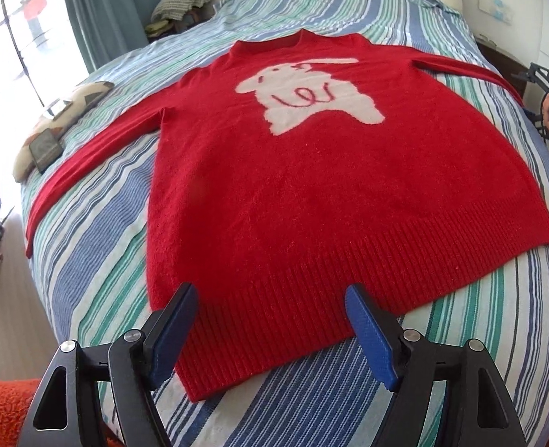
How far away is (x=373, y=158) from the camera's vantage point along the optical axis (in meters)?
0.162

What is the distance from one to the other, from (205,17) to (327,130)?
2.523 metres

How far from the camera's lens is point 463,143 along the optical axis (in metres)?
0.154

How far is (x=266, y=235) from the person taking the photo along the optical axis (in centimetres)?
13.9

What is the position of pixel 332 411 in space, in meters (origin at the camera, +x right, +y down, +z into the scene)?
(0.027, 0.085, 0.084)

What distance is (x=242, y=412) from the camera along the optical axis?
0.295ft

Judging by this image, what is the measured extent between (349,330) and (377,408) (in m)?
0.044

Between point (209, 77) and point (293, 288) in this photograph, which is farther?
point (209, 77)

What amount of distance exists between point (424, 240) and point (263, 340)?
10.3 cm

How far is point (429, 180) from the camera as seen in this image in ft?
0.466

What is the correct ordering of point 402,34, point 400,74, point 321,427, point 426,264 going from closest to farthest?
point 321,427 → point 426,264 → point 400,74 → point 402,34

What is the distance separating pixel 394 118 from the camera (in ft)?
0.615

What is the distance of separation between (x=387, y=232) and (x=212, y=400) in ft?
0.428

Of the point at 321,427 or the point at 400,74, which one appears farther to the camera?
the point at 400,74

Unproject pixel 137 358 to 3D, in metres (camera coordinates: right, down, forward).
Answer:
(-0.045, 0.045, 0.062)

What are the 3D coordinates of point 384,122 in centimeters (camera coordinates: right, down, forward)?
(9.8, -8.8, 18.5)

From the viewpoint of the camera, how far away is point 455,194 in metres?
0.132

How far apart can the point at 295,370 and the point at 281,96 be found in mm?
254

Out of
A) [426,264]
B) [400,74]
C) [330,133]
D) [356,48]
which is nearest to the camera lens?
[426,264]

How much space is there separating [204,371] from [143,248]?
0.096 metres

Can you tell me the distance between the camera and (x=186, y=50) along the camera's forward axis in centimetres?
57.3

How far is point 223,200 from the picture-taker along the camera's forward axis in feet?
0.525
